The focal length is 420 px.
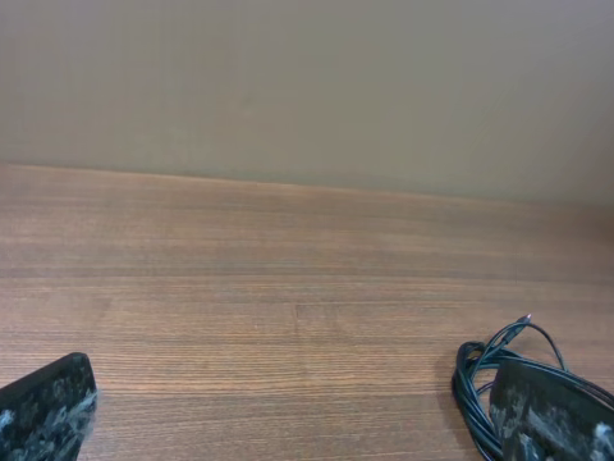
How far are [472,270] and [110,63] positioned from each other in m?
0.519

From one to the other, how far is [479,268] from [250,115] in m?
0.363

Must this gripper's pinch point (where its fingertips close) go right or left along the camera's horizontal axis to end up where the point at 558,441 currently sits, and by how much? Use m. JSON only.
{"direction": "right", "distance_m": 0.047}

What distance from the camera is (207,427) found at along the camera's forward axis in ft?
0.882

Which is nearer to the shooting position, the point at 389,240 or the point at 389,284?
the point at 389,284

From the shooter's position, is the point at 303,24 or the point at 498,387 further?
the point at 303,24

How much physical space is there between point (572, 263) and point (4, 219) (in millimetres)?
684

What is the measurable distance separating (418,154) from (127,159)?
1.436 ft

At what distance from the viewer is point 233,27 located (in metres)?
0.526

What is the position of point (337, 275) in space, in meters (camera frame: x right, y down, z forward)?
(0.032, 0.048, 0.441)

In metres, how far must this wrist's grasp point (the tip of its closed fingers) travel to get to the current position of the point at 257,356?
0.244

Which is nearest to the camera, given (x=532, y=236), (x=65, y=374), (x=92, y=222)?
(x=65, y=374)

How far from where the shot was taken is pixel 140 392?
0.926 ft

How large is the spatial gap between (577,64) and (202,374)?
66.9 cm

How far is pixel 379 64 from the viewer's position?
57.5 cm

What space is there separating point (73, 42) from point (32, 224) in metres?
0.238

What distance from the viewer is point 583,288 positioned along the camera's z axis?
0.493 meters

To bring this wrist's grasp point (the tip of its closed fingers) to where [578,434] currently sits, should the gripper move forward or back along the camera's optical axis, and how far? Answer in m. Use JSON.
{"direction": "back", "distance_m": 0.027}

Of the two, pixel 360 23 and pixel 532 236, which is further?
pixel 532 236

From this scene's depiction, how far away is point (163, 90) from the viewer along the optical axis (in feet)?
1.808

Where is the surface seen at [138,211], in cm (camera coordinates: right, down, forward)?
(-20.3, -2.2, 49.5)

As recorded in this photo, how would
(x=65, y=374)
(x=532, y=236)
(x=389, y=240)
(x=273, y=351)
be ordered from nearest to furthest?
1. (x=65, y=374)
2. (x=273, y=351)
3. (x=389, y=240)
4. (x=532, y=236)

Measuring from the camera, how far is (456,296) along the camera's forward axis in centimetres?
44.1

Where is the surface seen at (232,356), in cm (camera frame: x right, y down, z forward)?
(-5.9, 9.9, 32.3)

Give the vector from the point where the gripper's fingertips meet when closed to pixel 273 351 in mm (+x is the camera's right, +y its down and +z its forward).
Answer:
(-25, 64, 240)

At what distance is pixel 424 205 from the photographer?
0.634 m

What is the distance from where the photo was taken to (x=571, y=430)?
0.070m
